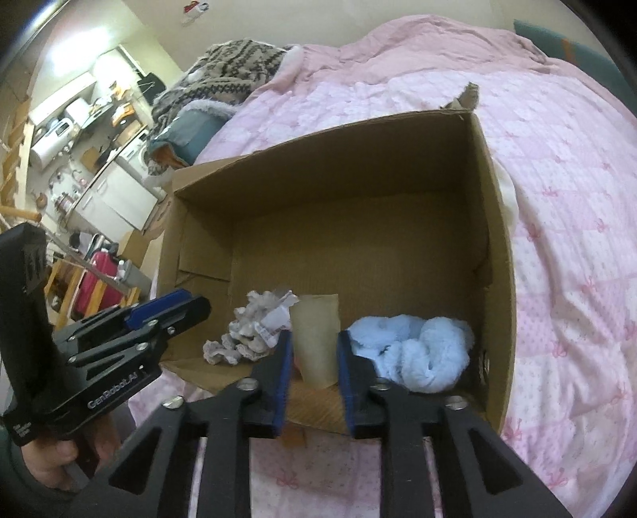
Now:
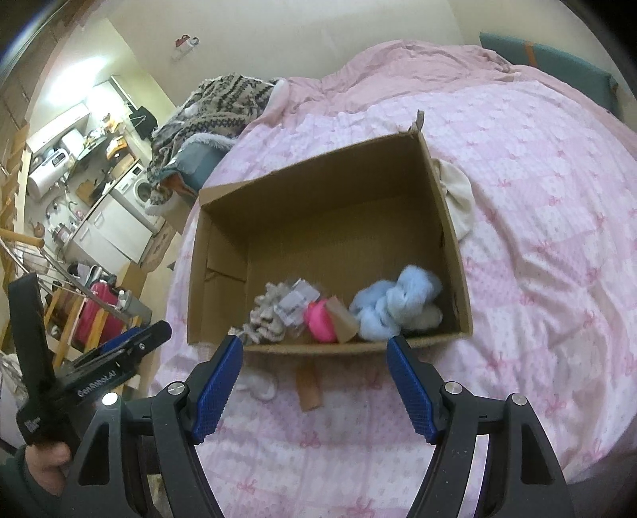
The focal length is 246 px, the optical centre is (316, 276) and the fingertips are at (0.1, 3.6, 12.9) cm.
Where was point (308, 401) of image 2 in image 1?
[289, 439]
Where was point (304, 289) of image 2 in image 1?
[294, 306]
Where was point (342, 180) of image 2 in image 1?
[353, 165]
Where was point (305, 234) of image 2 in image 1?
[303, 229]
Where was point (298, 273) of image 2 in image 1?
[291, 280]
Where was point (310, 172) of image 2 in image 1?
[317, 149]
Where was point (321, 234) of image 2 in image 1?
[323, 231]
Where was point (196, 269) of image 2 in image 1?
[165, 270]
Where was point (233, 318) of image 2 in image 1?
[211, 327]
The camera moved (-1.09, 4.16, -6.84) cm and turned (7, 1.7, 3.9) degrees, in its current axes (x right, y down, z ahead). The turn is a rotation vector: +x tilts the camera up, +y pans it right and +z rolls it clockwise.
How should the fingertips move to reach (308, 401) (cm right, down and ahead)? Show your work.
In image 1: (289, 439)
Lens distortion: too large to triangulate
Depth ≈ 23.5 cm
Right of the camera ≈ -0.8 cm
Down from the camera ≈ 13.2 cm
From the fingertips = (right, down, depth) − fingertips = (-0.8, 13.2, 23.5) − (0.1, 3.6, 12.9) = (-0.9, 9.6, 10.6) cm
Would the fingertips close on that exact spot? no
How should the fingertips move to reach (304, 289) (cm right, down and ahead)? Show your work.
In image 1: (294, 306)
Lens distortion: small
With the camera's turn undone = (294, 306) rotated by (-7, -1.7, -3.9) degrees = (289, 339)
Shift in y = 339 − 289 = 50 px
Pixels from centre = 339 − 276 = 63 px
Depth = (focal length × move down − pixels from centre × move ahead) / shift = (246 × 4.16 − 63 × (-6.84)) / 50 = (1023.36 − (-430.92)) / 50 = 1454.28 / 50 = 29.1 cm
Right of the camera = (x − centre x) × depth / focal length = (304 − 316) × 29.1 / 246 = -1.4 cm
Down from the camera = (y − centre y) × depth / focal length = (289 − 276) × 29.1 / 246 = 1.5 cm
From the fingertips = (right, down, depth) − fingertips = (-1.4, 1.5, 29.1) − (0.1, 3.6, 12.9) = (-1.5, -2.1, 16.2) cm
Would the fingertips close on that exact spot? no
